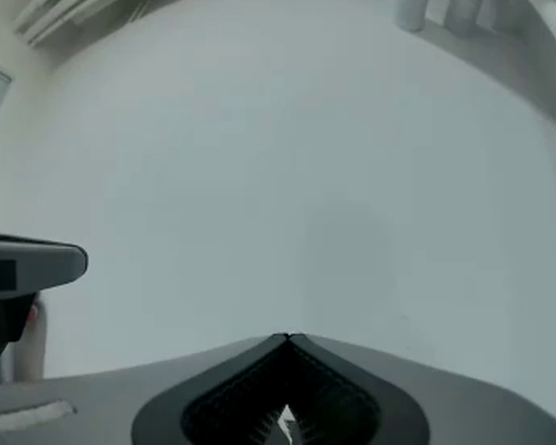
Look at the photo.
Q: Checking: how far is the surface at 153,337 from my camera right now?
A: Somewhere near 66.8 centimetres.
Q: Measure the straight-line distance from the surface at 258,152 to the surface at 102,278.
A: About 70.7 centimetres apart.
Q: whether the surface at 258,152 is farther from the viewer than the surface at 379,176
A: yes
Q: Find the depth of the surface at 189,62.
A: Roughly 89.6 centimetres.
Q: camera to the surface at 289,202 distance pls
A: Close to 64.3 centimetres.
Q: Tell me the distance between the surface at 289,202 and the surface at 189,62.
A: Straight line: 78.6 centimetres.
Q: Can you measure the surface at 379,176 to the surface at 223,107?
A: 55.9 centimetres
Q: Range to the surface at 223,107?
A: About 77.9 centimetres from the camera.
